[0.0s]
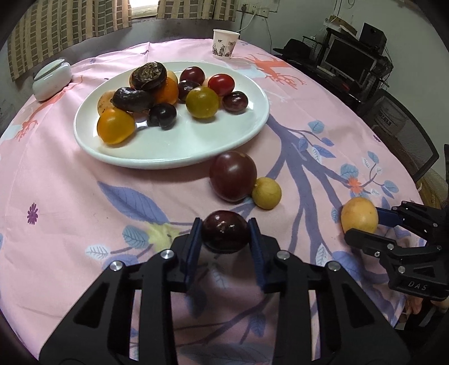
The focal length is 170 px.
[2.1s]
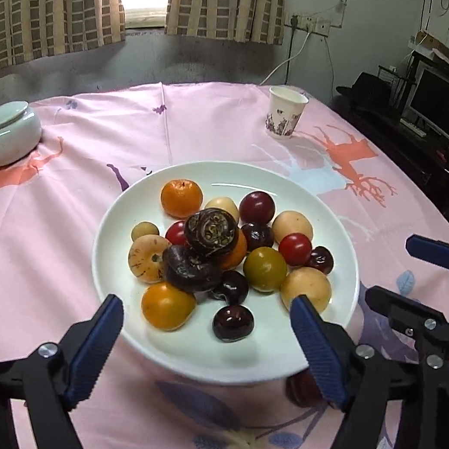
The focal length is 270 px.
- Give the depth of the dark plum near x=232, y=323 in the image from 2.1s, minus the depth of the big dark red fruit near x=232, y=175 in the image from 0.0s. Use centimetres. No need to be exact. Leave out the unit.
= 7
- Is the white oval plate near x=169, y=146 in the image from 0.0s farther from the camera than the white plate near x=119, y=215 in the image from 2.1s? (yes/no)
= no
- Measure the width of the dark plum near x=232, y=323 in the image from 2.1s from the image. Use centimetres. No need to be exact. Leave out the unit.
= 3
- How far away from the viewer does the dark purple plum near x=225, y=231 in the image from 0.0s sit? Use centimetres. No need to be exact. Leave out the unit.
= 10
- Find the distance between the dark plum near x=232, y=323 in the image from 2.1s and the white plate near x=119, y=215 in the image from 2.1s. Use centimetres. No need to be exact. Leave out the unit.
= 15
